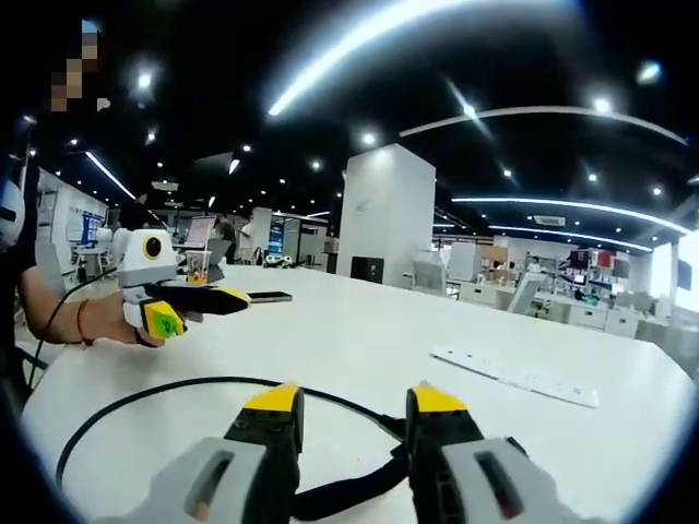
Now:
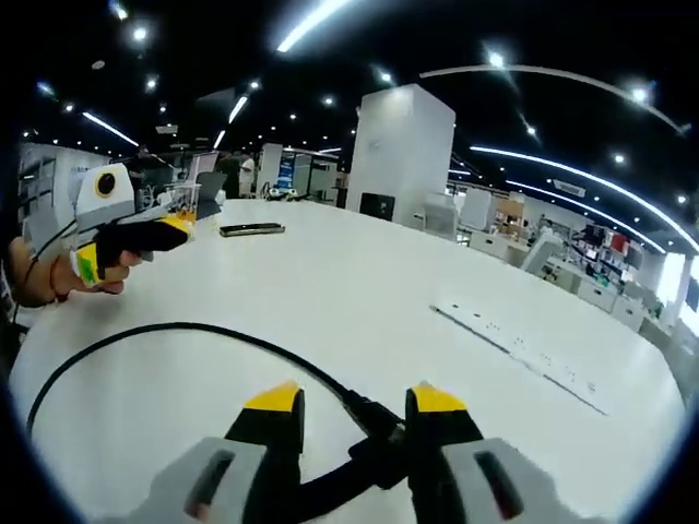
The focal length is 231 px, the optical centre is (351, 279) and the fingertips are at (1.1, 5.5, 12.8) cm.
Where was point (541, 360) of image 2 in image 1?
[527, 379]
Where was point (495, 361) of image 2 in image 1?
[488, 388]
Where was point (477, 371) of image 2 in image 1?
[475, 394]
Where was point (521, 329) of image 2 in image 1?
[509, 360]
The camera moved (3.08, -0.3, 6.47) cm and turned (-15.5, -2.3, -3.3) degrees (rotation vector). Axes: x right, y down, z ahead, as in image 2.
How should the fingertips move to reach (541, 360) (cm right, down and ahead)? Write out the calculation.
Match in image 1: (527, 379)
Lens distortion: too large to triangulate
Depth ≈ 19.0 cm
Right of the camera ≈ 22.4 cm
Down from the camera ≈ 9.6 cm
Offset = (right, down, depth) - fingertips = (22.4, 9.6, 19.0) - (1.1, 5.5, 12.8) = (21.3, 4.1, 6.2) cm
Is that point where the fingertips would close? no
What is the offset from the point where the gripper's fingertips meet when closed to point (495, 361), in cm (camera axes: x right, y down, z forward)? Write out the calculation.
Match in image 1: (488, 388)
Lens distortion: too large to triangulate
Depth ≈ 19.2 cm
Right of the camera ≈ 14.7 cm
Down from the camera ≈ 8.5 cm
Offset = (right, down, depth) - fingertips = (14.7, 8.5, 19.2) - (1.1, 5.5, 12.8) = (13.6, 3.0, 6.4) cm
Is that point where the fingertips would close? no
